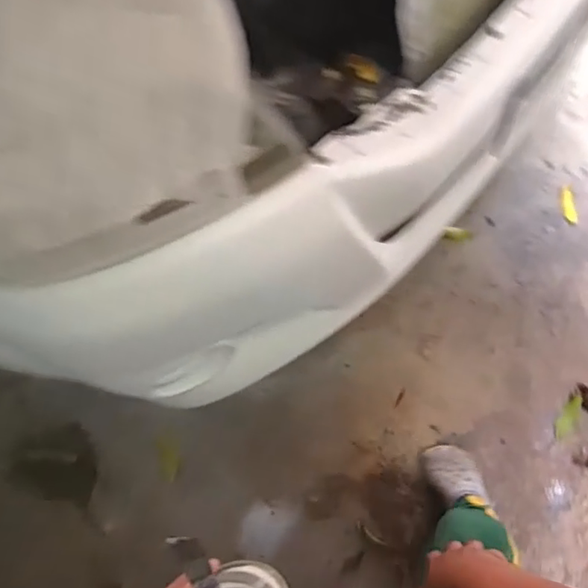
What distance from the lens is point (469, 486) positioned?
4.169ft

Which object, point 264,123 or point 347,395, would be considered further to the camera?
point 347,395

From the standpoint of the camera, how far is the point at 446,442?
4.603ft

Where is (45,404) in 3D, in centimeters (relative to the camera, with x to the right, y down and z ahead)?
(-61.0, 30.1, 162.3)

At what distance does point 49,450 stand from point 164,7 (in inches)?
53.80

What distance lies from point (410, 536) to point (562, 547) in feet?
1.25

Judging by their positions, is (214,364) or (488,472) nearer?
(214,364)

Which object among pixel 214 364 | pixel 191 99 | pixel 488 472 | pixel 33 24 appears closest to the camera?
pixel 33 24

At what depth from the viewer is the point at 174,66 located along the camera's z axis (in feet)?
1.72

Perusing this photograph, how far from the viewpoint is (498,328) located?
4.776 feet

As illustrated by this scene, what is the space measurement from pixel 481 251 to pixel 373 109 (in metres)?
0.95

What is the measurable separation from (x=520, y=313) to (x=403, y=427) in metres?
0.44

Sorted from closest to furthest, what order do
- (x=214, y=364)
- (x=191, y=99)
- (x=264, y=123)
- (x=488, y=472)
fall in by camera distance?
(x=191, y=99) → (x=264, y=123) → (x=214, y=364) → (x=488, y=472)

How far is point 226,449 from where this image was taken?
4.805 feet

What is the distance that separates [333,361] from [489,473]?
496 mm

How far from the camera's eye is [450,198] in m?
0.93

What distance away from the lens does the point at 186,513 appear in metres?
1.45

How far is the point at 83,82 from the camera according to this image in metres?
0.50

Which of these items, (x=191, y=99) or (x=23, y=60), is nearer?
(x=23, y=60)

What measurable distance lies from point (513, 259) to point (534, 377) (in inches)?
13.16

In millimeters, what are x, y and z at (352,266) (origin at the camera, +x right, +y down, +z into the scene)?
(90, -34, 820)

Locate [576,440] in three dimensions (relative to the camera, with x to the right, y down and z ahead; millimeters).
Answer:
(717, 372, 1296)

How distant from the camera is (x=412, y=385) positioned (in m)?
1.45
